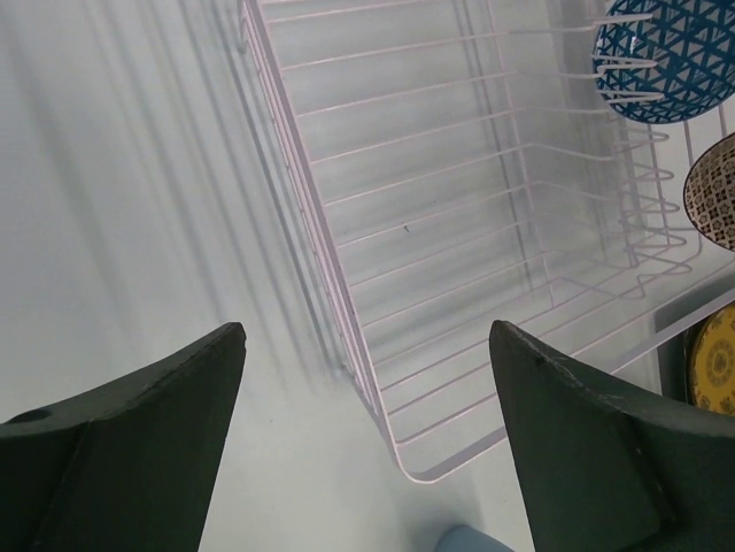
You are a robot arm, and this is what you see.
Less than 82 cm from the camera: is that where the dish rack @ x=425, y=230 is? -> yes
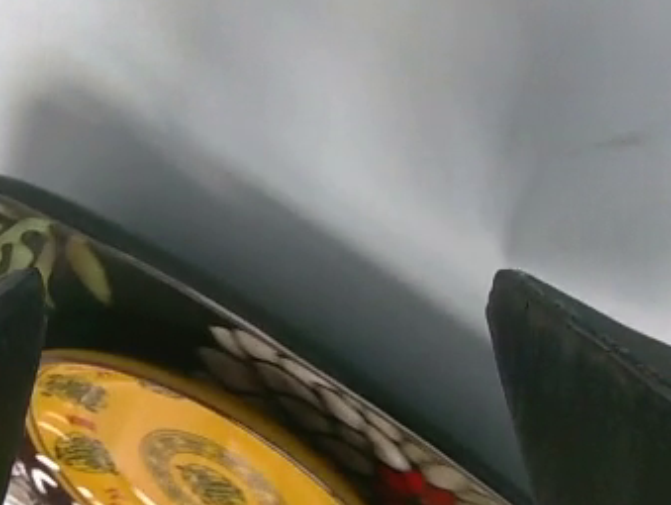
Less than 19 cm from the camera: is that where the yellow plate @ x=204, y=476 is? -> no
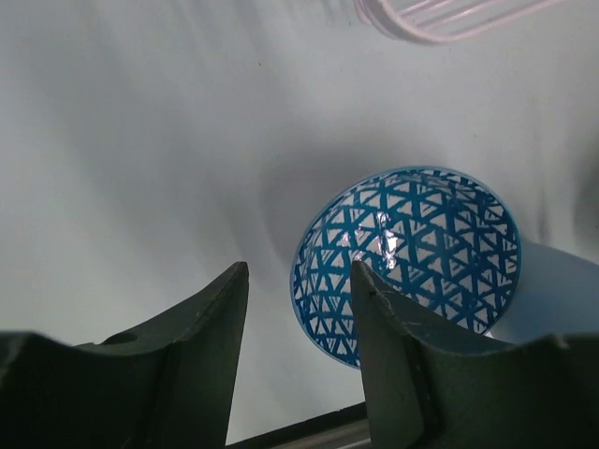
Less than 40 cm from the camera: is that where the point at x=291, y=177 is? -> yes
